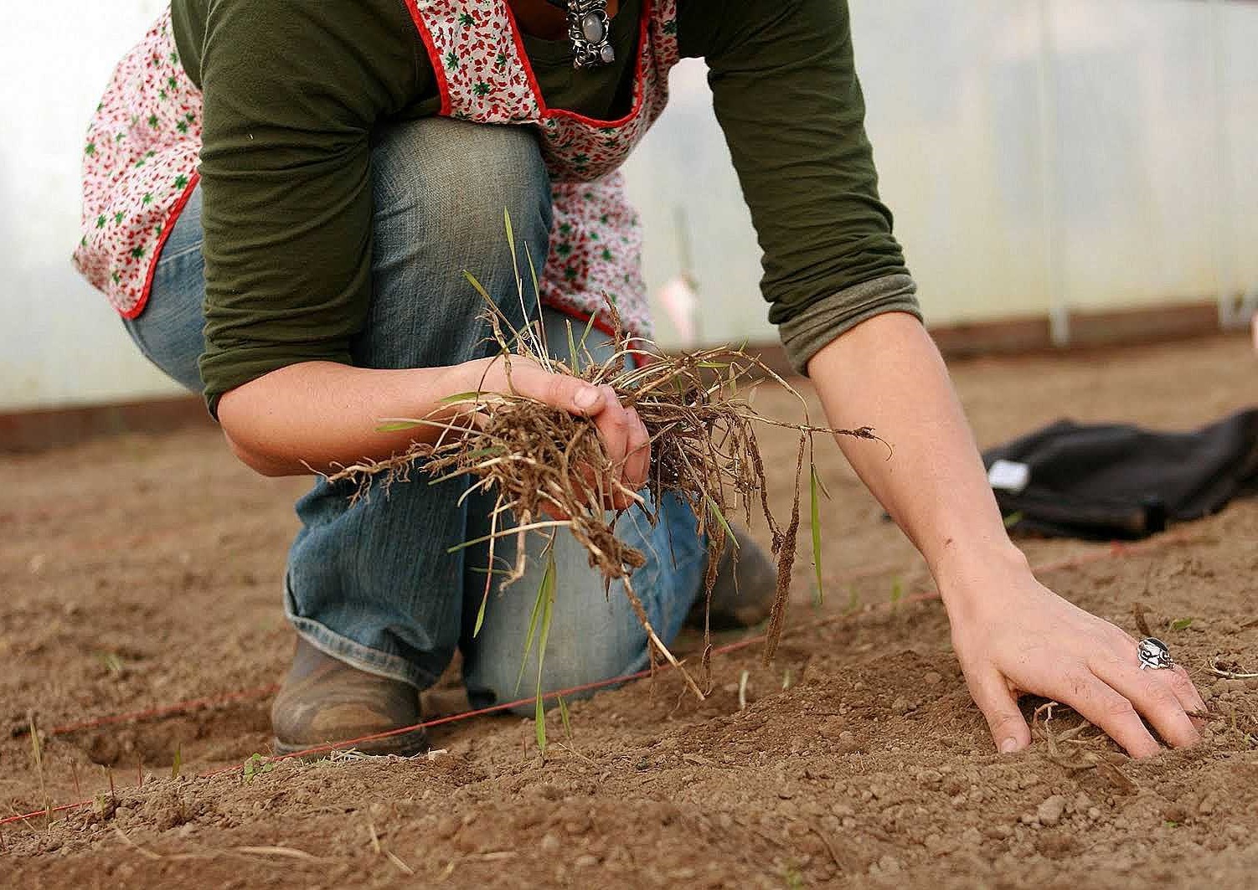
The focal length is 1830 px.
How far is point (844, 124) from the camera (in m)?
1.266
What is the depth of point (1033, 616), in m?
1.094
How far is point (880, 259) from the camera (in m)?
1.245
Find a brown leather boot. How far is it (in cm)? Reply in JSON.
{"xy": [342, 708], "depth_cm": 126.5}
